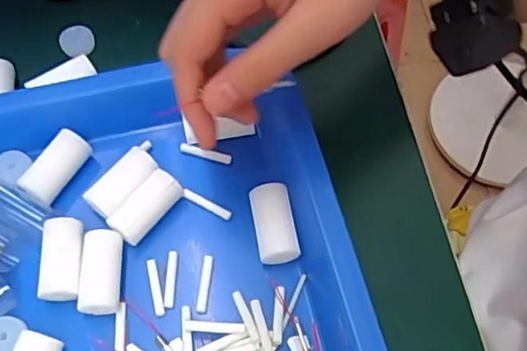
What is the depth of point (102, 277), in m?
0.289
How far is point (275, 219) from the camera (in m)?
0.300
